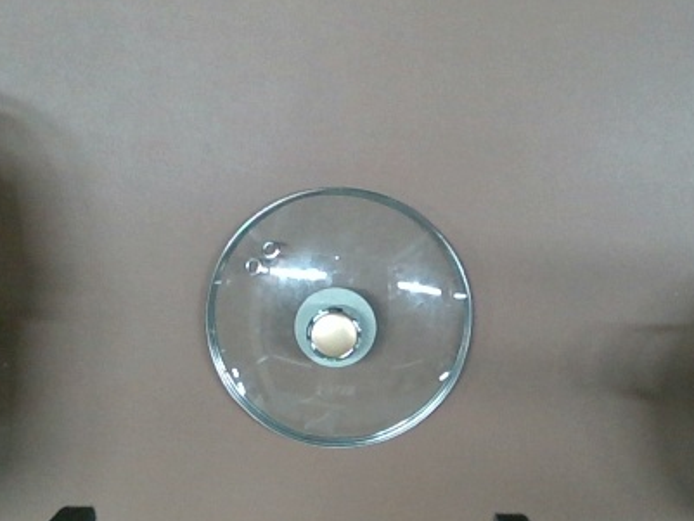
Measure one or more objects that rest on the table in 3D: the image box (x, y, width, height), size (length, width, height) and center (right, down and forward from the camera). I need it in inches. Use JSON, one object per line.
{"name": "glass pot lid", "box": [206, 189, 266, 258], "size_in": [9.3, 9.1, 2.4], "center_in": [-0.3, 2.3, 22.9]}

